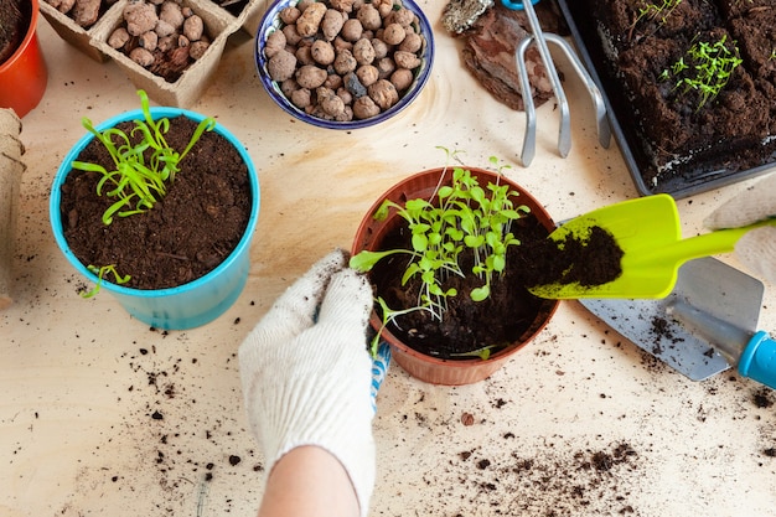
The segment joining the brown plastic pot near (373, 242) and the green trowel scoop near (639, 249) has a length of 7.2 in.
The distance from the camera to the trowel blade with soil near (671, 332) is 32.8 in.
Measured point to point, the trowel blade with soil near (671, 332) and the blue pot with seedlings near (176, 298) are 14.3 in apart.
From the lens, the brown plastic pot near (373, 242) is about 30.5 in away.
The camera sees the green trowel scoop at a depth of 27.9 in.
